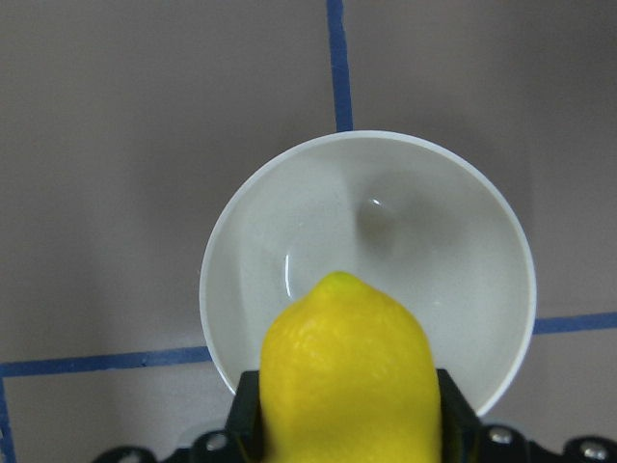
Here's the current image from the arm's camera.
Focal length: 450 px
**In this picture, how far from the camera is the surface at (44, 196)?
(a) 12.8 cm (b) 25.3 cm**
b

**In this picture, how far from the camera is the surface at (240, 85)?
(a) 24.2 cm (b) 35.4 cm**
a

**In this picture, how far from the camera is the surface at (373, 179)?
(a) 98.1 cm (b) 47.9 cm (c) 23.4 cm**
c

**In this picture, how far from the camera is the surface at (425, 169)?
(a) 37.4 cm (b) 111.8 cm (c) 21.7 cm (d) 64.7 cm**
c

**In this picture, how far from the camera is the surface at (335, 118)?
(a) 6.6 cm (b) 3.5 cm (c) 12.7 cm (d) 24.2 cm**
d

